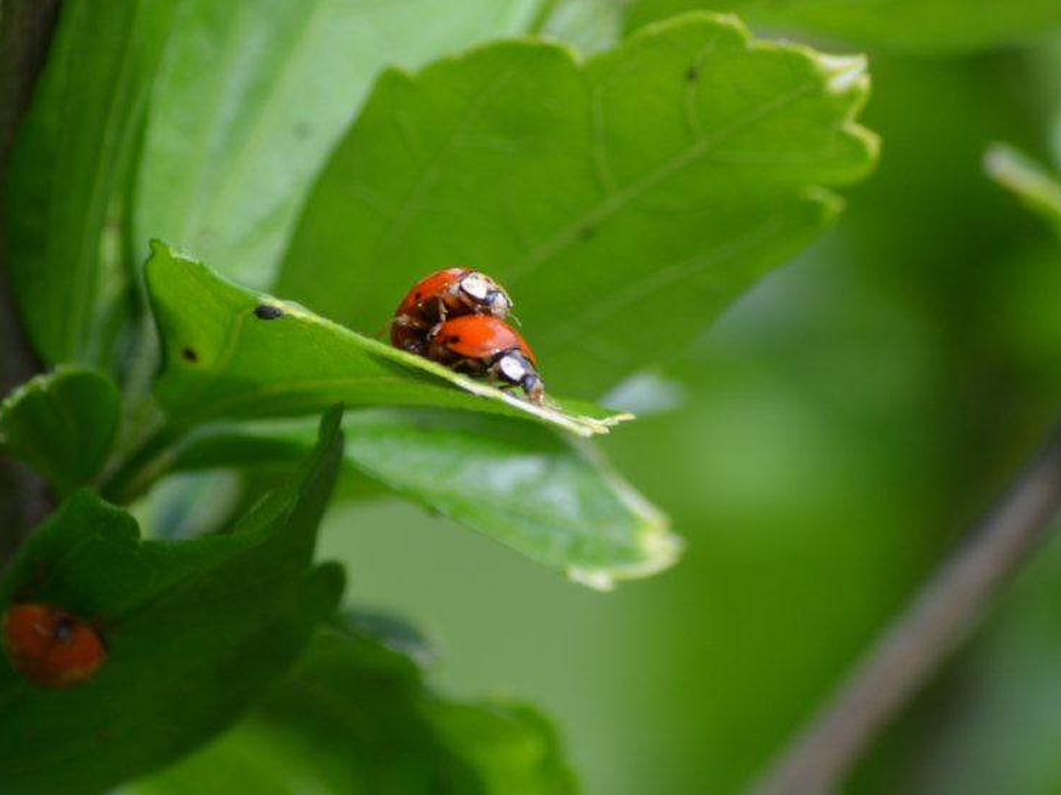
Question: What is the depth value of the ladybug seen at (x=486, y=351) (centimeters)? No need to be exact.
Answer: 14 cm

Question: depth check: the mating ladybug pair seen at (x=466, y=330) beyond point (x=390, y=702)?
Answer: No

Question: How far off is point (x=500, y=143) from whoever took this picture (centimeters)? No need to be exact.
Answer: 15 cm

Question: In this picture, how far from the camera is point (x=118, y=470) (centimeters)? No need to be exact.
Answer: 15 cm

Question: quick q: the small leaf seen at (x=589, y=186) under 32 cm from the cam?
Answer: Yes

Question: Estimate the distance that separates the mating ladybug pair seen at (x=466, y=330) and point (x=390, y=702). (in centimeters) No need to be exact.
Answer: 3 cm

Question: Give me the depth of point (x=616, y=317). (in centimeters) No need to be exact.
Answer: 16 cm

